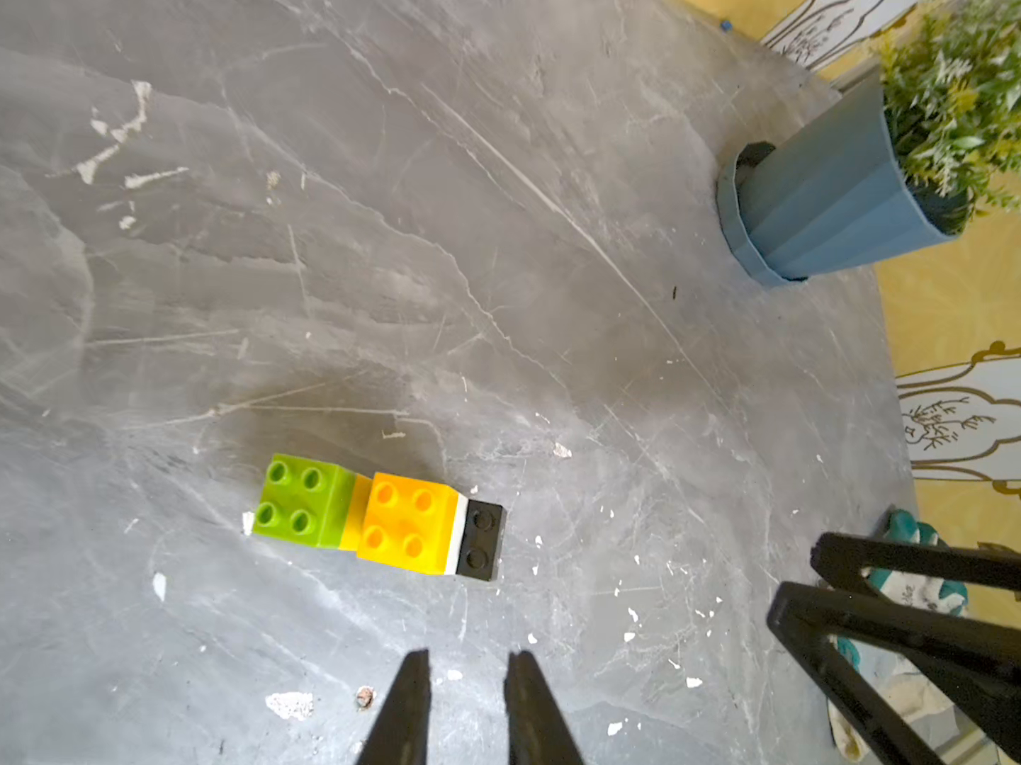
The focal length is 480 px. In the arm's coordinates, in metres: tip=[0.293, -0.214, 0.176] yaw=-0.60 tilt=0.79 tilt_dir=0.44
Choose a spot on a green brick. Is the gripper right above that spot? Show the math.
Green brick: pixel (305, 497)
Where the gripper would land: (312, 575)
Gap right in the picture ≈ -0.016 m
Gap up in the picture ≈ 0.035 m
Picture right, in the arm's axes = (cos(yaw), sin(yaw)) = (cos(-0.60), sin(-0.60)) = (0.825, -0.565)
Picture up, in the arm's axes = (-sin(yaw), cos(yaw)) = (0.565, 0.825)
Move = gap right × picture right + gap up × picture up = -0.016 × (0.825, -0.565) + 0.035 × (0.565, 0.825) = (0.007, 0.038) m
Goal = tip + move = (0.293, -0.214) + (0.007, 0.038) = (0.300, -0.176) m
Distance to move = √(0.007² + 0.038²) = 0.039 m
Lined up (within 0.02 m)? 0.039 ≥ 0.02, so no
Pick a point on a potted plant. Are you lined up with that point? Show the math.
Potted plant: pixel (876, 184)
Where the gripper would land: (312, 575)
Gap right in the picture ≈ 0.360 m
Gap up in the picture ≈ 0.245 m
Picture right, in the arm's axes = (cos(yaw), sin(yaw)) = (cos(-0.60), sin(-0.60)) = (0.825, -0.565)
Picture up, in the arm's axes = (-sin(yaw), cos(yaw)) = (0.565, 0.825)
Move = gap right × picture right + gap up × picture up = 0.360 × (0.825, -0.565) + 0.245 × (0.565, 0.825) = (0.435, -0.001) m
Goal = tip + move = (0.293, -0.214) + (0.435, -0.001) = (0.728, -0.215) m
Distance to move = √(0.435² + (-0.001)²) = 0.435 m
Lined up (within 0.02 m)? 0.435 ≥ 0.02, so no
